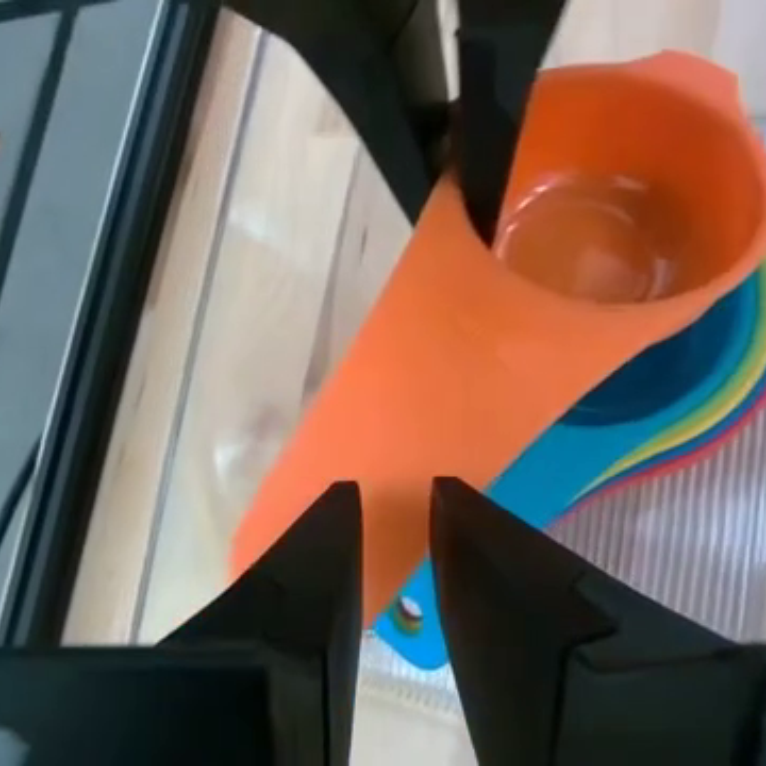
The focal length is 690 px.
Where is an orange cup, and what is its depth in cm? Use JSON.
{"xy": [641, 215], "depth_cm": 15.4}
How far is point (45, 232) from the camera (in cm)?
173.2
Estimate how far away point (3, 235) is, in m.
1.81
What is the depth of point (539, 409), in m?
0.12
